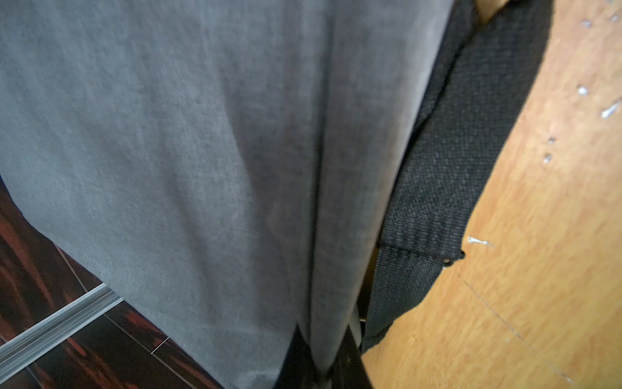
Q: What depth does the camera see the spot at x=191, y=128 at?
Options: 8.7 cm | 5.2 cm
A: 8.7 cm
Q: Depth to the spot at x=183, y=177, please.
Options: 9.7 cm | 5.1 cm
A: 9.7 cm
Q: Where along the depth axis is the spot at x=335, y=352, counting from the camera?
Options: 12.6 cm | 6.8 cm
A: 6.8 cm
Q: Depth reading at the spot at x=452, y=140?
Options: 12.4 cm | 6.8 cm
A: 6.8 cm
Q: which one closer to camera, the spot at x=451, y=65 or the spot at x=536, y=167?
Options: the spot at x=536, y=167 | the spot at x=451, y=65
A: the spot at x=451, y=65
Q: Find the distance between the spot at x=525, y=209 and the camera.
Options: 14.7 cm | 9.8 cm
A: 9.8 cm
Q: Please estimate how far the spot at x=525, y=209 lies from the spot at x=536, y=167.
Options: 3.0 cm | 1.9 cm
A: 1.9 cm
